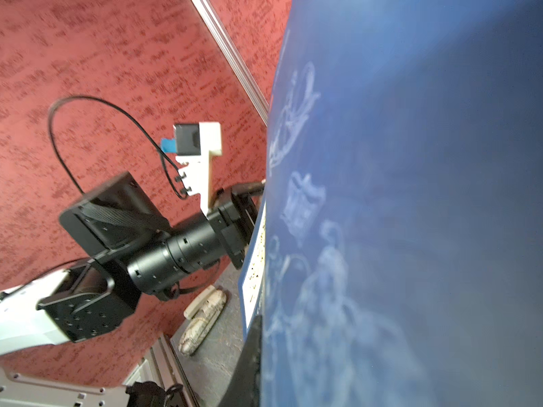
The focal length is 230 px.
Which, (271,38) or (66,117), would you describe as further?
(271,38)

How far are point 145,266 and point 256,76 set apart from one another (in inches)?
28.53

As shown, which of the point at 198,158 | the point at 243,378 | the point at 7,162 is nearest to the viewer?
the point at 243,378

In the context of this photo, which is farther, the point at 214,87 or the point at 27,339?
the point at 214,87

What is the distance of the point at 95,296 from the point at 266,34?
69.7cm

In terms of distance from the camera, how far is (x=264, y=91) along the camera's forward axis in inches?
31.83

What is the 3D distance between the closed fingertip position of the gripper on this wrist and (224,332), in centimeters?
55.0

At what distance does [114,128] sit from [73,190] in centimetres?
17.4

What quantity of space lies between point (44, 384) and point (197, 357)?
30.0 cm

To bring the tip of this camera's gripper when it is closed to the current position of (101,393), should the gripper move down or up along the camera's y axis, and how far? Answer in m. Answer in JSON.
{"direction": "down", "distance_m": 0.225}

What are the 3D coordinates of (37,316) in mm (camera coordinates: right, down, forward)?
(-227, 102, 223)

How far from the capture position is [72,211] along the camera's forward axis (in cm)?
19.7

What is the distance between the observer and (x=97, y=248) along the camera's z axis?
216 mm

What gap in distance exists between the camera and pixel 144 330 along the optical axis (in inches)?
26.67

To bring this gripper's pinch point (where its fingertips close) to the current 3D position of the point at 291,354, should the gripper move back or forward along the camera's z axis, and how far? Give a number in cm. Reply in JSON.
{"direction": "back", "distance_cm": 3.4}

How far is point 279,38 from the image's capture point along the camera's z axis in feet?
2.055

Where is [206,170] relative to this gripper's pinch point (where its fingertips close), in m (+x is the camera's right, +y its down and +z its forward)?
(-0.064, -0.080, 0.126)

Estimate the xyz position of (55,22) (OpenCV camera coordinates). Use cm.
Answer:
(-49.6, -38.8, 51.7)

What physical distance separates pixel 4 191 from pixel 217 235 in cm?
57.7

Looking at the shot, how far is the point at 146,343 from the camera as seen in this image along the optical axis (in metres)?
0.685

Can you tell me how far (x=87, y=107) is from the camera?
560mm

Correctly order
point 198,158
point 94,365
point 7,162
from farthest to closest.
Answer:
point 94,365 → point 7,162 → point 198,158

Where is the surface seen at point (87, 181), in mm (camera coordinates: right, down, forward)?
(-458, -52, 568)

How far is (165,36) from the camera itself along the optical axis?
25.74 inches

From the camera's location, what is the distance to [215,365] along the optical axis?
51.8cm

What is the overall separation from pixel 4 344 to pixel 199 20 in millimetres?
816

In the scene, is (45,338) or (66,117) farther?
(66,117)
